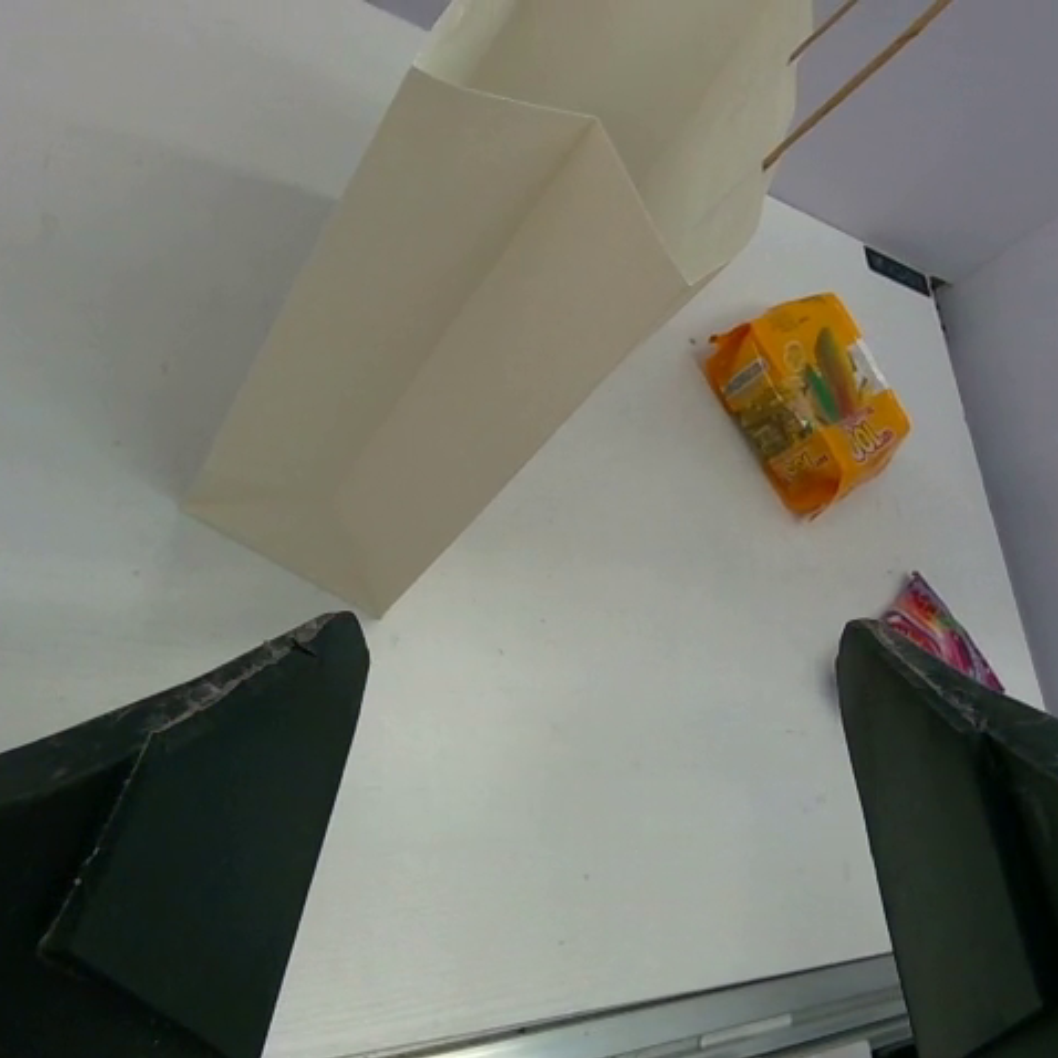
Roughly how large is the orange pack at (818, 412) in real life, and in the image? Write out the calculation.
Physical size ≈ 15.6 cm
Edge pixels: (759, 316), (862, 482)
Size in pixels = √((862 - 759)² + (482 - 316)²) = 195 px
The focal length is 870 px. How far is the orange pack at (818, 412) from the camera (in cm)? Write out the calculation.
Distance from the camera = focal length × physical size / size in pixels = 870 × 15.6 / 195 = 69.6 cm
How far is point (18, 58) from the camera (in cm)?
48.0
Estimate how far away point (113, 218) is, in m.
0.480
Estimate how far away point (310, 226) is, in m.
0.552
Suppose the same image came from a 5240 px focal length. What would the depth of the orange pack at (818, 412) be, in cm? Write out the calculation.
Distance from the camera = focal length × physical size / size in pixels = 5240 × 15.6 / 195 = 419.2 cm
